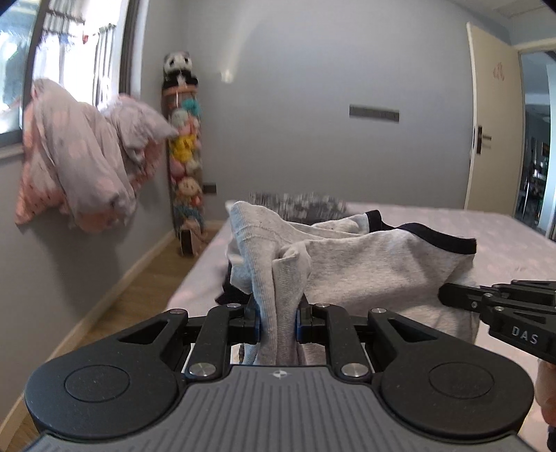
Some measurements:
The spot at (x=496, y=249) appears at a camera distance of 0.77 m.
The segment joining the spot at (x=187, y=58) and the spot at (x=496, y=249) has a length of 2.28 m.
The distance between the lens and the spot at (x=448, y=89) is 1.60 m.
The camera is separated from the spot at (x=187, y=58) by 1.57 m.
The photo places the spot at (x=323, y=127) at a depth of 1.87 m.
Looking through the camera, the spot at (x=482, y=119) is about 1.57 m away.
